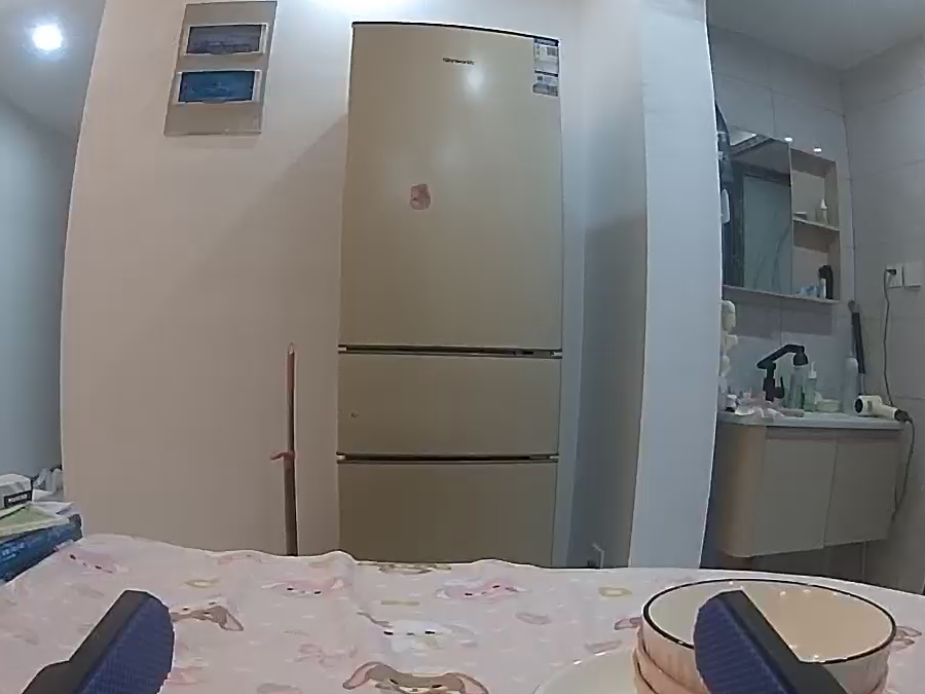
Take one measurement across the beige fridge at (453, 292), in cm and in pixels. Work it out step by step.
Actual span ≈ 50.6 cm
Edges: (342, 290), (561, 295)
Span in the image = √((561 − 342)² + (295 − 290)²) = 219 px
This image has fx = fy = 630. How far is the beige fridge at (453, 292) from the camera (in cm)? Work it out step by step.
Depth = focal length × actual span / span in the image = 630 × 50.6 / 219 = 145.6 cm
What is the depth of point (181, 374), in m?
1.809
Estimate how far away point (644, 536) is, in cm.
161.5
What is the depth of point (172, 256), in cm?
178.2
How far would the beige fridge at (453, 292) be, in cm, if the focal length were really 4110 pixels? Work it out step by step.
Depth = focal length × actual span / span in the image = 4110 × 50.6 / 219 = 949.6 cm
